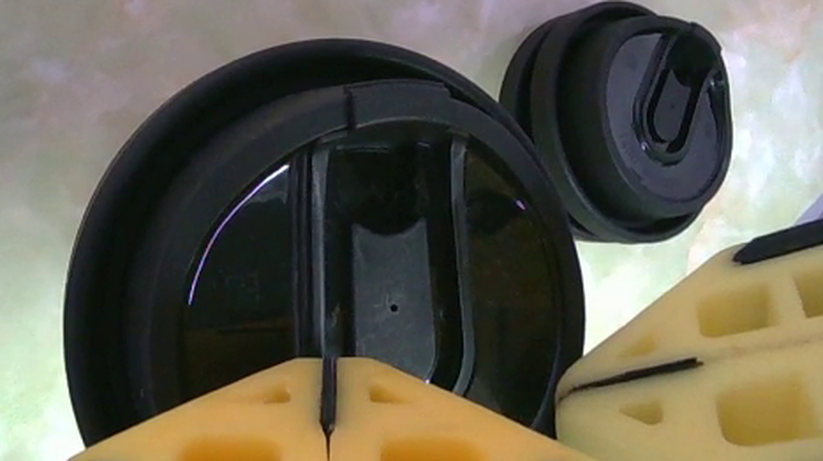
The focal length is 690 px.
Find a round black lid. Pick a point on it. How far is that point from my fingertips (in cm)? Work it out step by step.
Where the fingertips would meet: at (330, 353), depth: about 9.5 cm
Round black lid: at (332, 197), depth: about 10.6 cm
Ahead = object depth - fingertip depth = 10.6 - 9.5 = 1.1 cm
Right of the fingertips: about 0.0 cm
Down from the fingertips: about -2.0 cm
Total distance = sqrt(ahead^2 + right^2 + down^2) = sqrt(1.1^2 + 0.0^2 + (-2.0)^2) = 2.3 cm
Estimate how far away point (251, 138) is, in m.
0.10
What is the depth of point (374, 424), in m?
0.07
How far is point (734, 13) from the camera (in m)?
0.30
